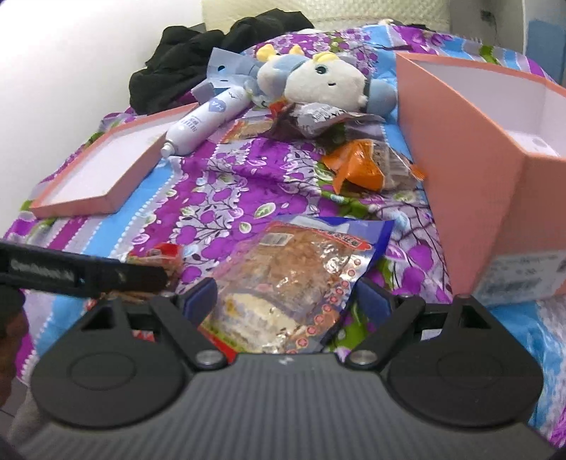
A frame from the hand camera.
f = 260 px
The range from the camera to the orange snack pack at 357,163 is twenty-four centimetres.
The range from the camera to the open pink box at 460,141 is fourteen centimetres.
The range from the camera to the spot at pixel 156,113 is sixty-two centimetres.
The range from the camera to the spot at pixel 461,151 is fourteen centimetres.
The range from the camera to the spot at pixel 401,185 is twenty-four centimetres.
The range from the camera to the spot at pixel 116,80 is one hundred twenty-nine centimetres.
